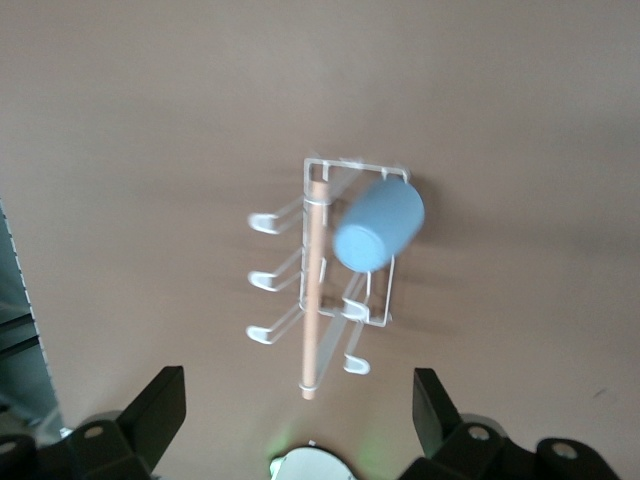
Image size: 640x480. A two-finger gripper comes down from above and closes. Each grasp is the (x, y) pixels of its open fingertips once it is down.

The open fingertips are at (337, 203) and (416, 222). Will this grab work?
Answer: No

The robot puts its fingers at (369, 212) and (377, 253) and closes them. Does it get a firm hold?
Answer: No

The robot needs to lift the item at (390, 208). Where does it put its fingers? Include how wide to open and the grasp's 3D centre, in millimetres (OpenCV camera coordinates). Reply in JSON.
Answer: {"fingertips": [[335, 210], [410, 249]], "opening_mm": 85, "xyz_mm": [50, -14, 393]}

